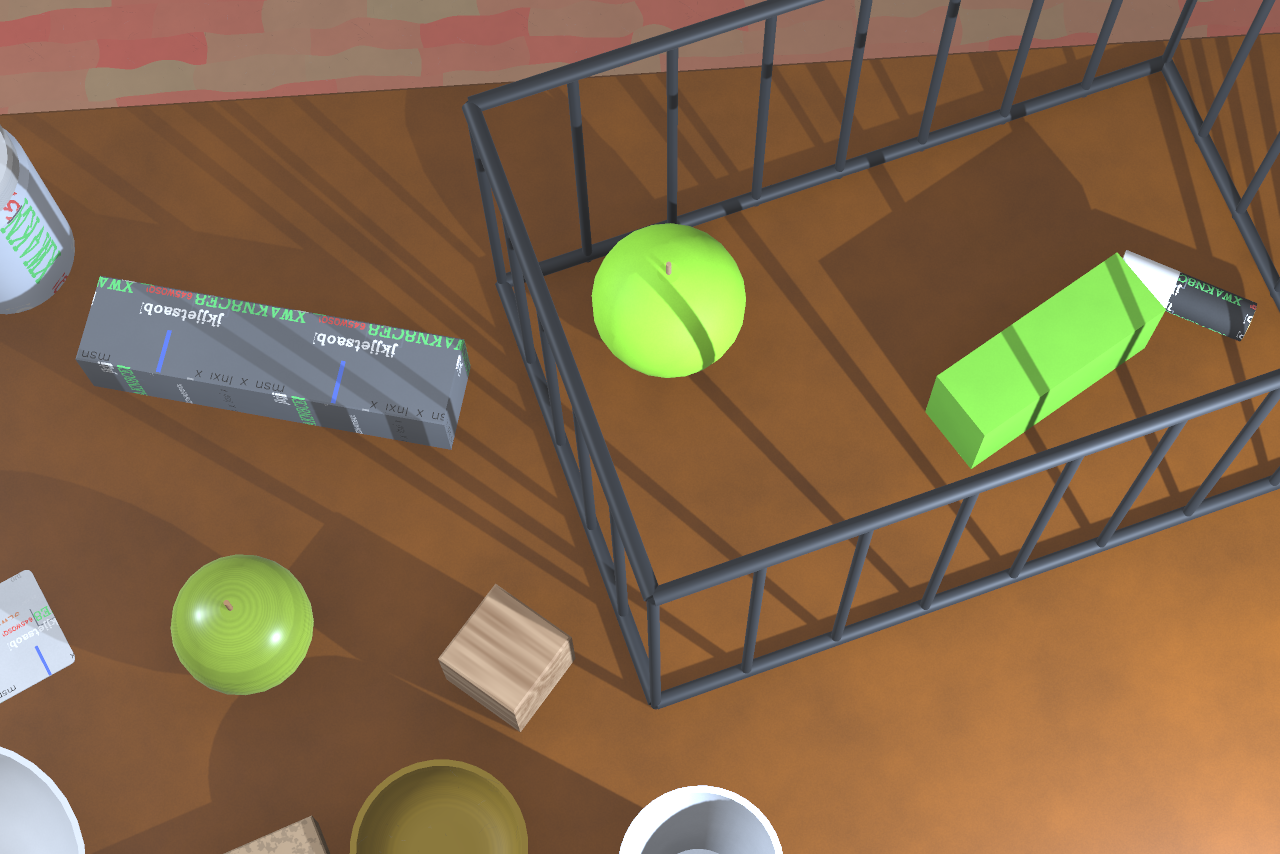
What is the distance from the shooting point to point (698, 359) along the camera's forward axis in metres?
1.076

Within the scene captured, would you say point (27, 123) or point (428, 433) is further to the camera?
point (27, 123)

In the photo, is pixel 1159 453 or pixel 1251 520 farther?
pixel 1251 520

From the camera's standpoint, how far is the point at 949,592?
1.071 m

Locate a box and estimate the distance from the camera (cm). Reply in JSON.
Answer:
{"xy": [275, 362], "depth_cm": 108.3}

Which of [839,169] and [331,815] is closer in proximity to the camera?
[331,815]

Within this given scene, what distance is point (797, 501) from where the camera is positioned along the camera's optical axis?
3.597 feet

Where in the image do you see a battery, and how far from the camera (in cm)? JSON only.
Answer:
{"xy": [1194, 298], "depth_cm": 110.8}

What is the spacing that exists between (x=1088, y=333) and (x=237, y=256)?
0.431 meters

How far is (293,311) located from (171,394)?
77 millimetres

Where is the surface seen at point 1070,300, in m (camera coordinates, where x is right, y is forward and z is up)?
(0.208, 1.075, 0.061)

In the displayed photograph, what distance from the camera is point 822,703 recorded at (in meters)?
1.063

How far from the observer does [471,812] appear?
3.423ft

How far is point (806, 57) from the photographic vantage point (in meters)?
2.210

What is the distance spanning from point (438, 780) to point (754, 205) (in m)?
0.335

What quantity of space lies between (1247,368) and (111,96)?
1.401 metres

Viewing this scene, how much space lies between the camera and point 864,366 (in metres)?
1.120

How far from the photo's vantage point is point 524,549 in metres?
1.090

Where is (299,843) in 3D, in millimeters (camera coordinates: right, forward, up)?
(-156, 1022, -191)
